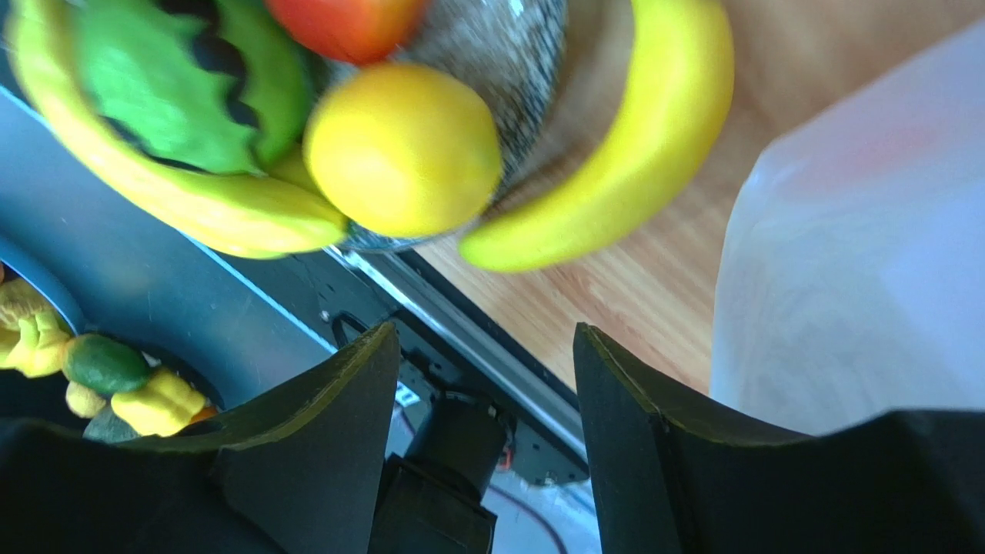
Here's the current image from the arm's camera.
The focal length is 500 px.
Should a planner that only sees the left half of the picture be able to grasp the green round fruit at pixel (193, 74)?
Yes.

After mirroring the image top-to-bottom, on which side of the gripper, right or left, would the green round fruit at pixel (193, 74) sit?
Left.

